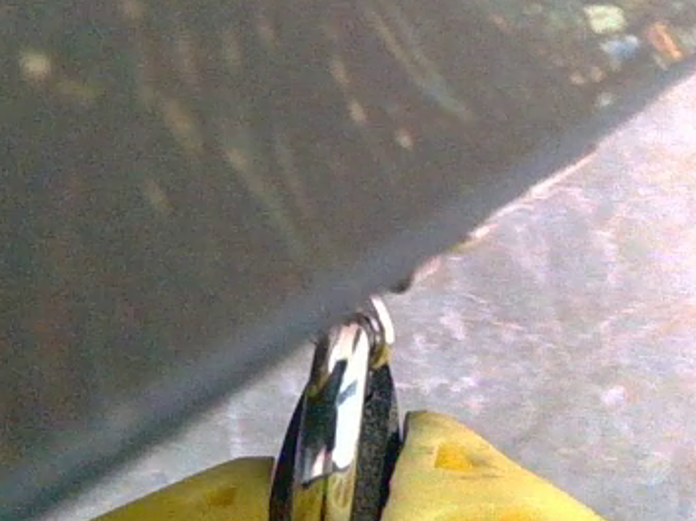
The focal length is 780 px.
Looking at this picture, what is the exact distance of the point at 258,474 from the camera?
0.082 m

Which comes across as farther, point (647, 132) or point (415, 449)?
point (647, 132)

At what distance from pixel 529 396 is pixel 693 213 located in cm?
27.8

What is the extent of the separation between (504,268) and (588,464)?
10.0 cm

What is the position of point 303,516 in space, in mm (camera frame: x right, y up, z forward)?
(-4, -23, 73)

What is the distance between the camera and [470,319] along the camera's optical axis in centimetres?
26.0

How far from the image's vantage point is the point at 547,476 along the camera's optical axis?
0.966 ft

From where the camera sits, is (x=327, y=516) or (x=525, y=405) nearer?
(x=327, y=516)

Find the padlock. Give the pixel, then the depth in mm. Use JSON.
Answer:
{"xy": [333, 437], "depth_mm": 76}

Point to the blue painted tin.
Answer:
(97, 16)

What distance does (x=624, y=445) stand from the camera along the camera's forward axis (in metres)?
0.359

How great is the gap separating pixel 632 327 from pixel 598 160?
0.084m

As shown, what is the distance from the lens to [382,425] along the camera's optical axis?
0.273ft

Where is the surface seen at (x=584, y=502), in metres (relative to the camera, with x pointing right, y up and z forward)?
(0.094, -0.095, 0.318)

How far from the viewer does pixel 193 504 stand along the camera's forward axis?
77mm

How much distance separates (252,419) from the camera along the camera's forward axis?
177mm

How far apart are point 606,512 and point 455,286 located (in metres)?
0.146

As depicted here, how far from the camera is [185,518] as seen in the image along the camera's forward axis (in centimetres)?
7.4

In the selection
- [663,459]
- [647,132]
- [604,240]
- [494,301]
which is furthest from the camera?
[647,132]
